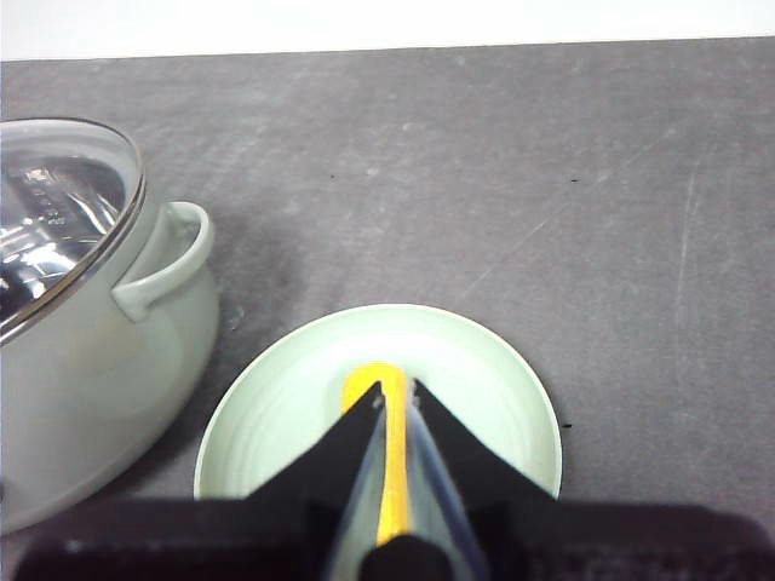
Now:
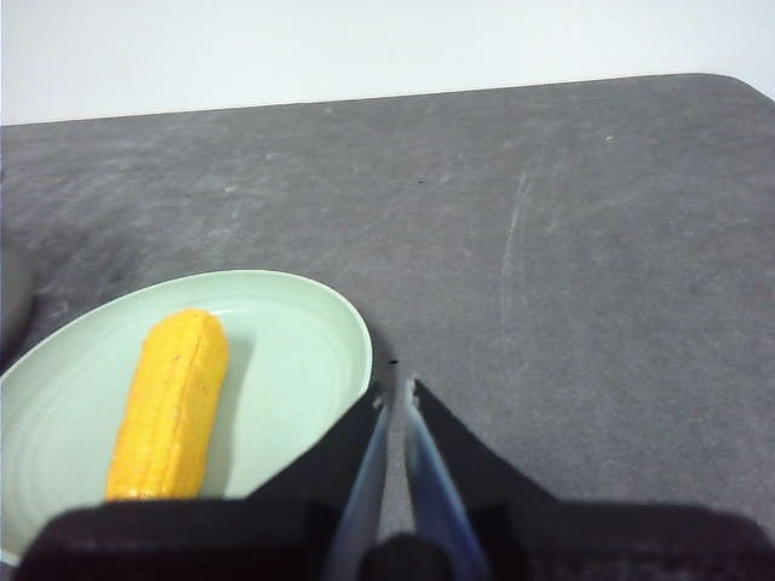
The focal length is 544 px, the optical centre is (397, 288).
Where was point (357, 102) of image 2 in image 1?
[492, 49]
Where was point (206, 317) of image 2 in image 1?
[396, 373]
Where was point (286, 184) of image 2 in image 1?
[429, 170]
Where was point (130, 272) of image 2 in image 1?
[294, 275]
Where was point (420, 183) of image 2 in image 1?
[575, 182]
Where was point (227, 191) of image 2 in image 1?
[370, 175]
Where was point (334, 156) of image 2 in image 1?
[476, 133]
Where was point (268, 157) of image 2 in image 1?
[405, 129]
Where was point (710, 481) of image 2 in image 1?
out of view
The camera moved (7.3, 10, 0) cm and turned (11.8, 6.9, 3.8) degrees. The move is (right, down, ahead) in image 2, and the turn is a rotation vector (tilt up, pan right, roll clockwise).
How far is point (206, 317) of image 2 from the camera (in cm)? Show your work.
Match in image 1: (396, 373)
Lens distortion: small
Without the rotation = (396, 373) rotated by (-11.8, -6.9, -3.8) degrees = (338, 497)
Disparity in y = 497 - 317 = 180 px
Pixels from centre = 497 - 288 = 209 px
Depth = (focal length * move down - pixels from centre * move ahead) / disparity = (544 * 10 - 209 * 0) / 180 = (5440 - 0) / 180 = 5440 / 180 = 30.2 cm
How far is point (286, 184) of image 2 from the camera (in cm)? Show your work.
Match in image 1: (429, 170)
Lens distortion: small
Without the rotation = (429, 170) rotated by (-11.8, -6.9, -3.8) degrees = (359, 284)
Disparity in y = 284 - 184 = 100 px
Pixels from centre = 284 - 288 = -4 px
Depth = (focal length * move down - pixels from centre * move ahead) / disparity = (544 * 10 - (-4) * 0) / 100 = (5440 - 0) / 100 = 5440 / 100 = 54.4 cm
